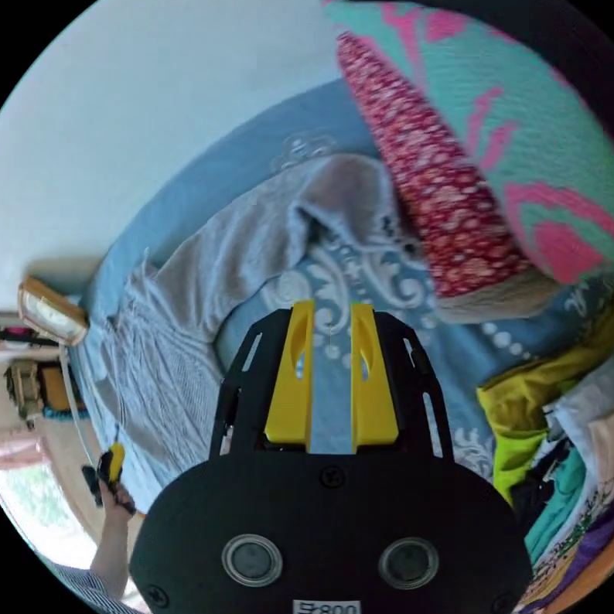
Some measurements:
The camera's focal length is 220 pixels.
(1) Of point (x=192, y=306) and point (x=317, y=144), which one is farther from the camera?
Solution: point (x=192, y=306)
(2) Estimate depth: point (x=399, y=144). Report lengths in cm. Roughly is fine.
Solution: 18
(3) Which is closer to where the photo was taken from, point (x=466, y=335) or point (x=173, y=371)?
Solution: point (x=466, y=335)
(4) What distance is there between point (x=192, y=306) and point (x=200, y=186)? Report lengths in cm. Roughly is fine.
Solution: 27
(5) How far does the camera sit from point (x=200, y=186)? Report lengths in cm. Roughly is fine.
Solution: 42
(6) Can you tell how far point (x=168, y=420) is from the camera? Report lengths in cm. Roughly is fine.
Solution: 45
